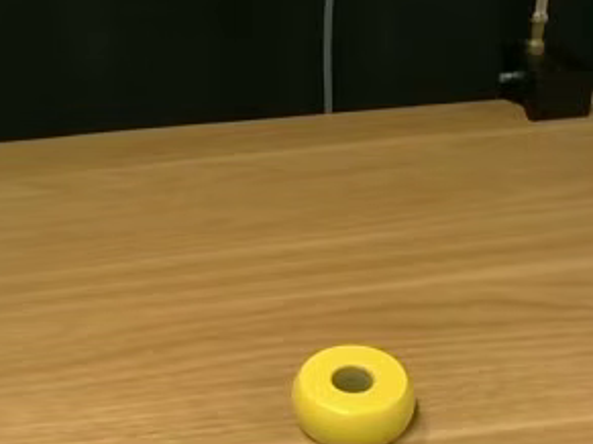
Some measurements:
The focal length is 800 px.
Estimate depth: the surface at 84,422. The depth is 13 in.
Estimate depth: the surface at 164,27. The depth is 27 in.
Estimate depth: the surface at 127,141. The depth is 23 in.
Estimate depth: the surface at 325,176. The depth is 21 in.
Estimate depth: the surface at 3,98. The depth is 27 in.
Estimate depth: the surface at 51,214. The depth is 19 in.
